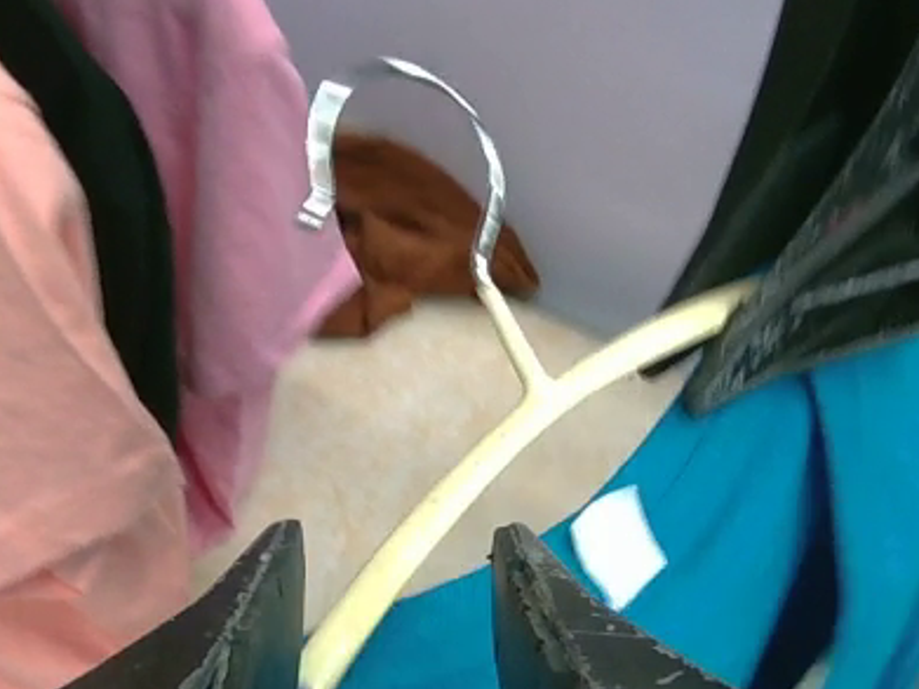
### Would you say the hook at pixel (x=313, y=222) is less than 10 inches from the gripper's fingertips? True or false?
false

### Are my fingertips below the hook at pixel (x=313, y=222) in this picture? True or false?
true

